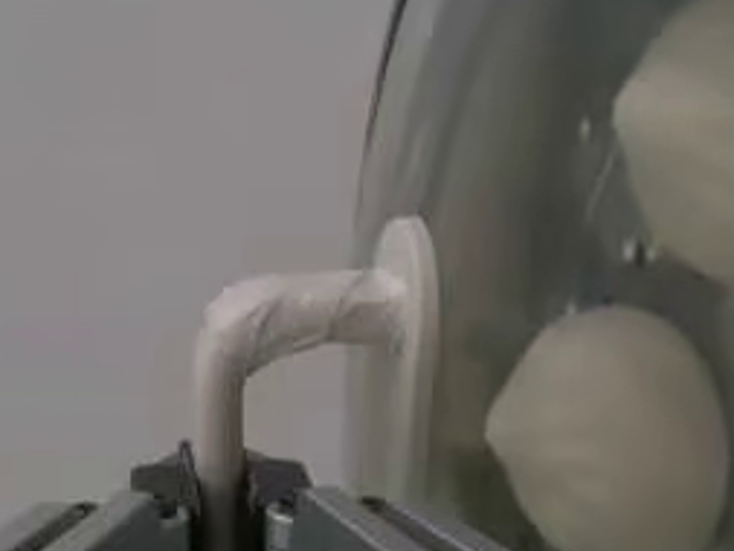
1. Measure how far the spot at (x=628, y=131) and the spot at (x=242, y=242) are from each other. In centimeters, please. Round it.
about 30 cm
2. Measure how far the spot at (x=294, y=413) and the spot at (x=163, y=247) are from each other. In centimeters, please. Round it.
about 11 cm
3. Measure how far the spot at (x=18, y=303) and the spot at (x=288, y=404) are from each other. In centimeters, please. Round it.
about 15 cm
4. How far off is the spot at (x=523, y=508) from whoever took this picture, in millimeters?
about 303 mm
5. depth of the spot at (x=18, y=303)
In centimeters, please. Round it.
about 47 cm
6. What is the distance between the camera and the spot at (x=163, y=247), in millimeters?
about 490 mm
